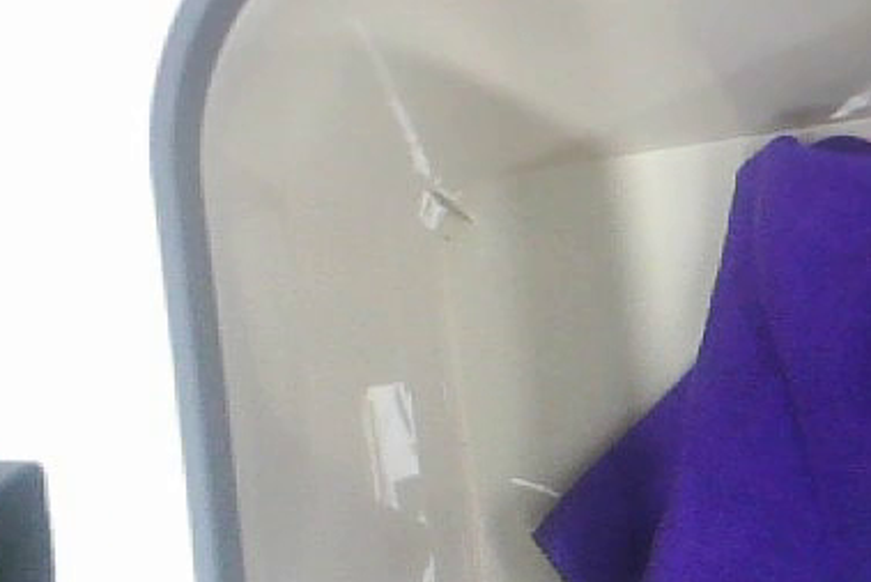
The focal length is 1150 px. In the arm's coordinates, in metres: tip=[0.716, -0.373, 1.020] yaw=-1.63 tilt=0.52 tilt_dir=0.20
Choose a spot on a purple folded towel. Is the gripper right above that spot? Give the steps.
Purple folded towel: pixel (826, 431)
Going straight down, the gripper lands at: (571, 457)
Error right in the image: about 0.074 m
Error up in the image: about 0.009 m
Image right, in the arm's axes = (cos(yaw), sin(yaw)) = (cos(-1.63), sin(-1.63)) = (-0.059, -0.998)
Image up, in the arm's axes = (-sin(yaw), cos(yaw)) = (0.998, -0.059)
Move = error right * image right + error up * image up = 0.074 * (-0.059, -0.998) + 0.009 * (0.998, -0.059) = (0.005, -0.074) m
Target = tip + move = (0.716, -0.373) + (0.005, -0.074) = (0.721, -0.447) m
Length of the move = sqrt(0.005^2 + (-0.074)^2) = 0.074 m
Lined up (within 0.02 m)? 0.074 >= 0.02, so no
